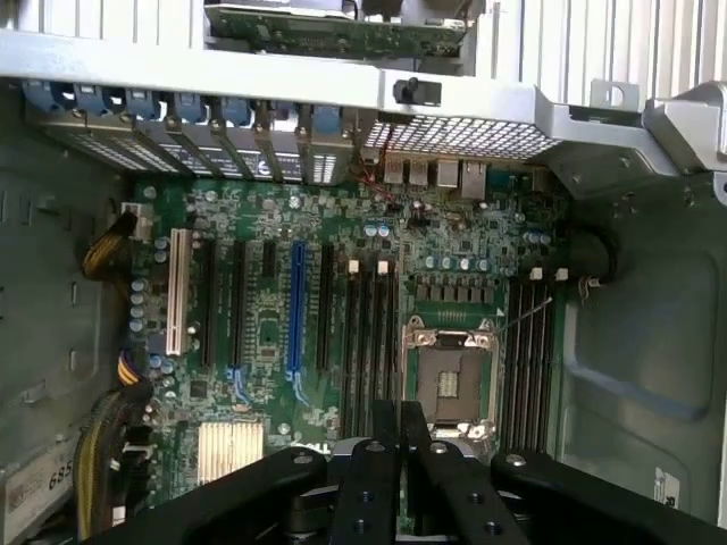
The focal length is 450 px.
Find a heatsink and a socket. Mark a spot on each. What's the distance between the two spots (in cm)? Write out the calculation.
Heatsink: at (228, 447), depth ≈ 31.8 cm
Socket: at (448, 380), depth ≈ 33.7 cm
Difference across the image ≈ 16.6 cm
Depth difference = 33.7 − 31.8 = 1.9 cm
Distance = √(difference across the image² + depth difference²) = √(16.6² + 1.9²) = 16.7 cm
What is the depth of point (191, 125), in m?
0.21
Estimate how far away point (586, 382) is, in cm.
32.1
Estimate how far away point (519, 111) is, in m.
0.18
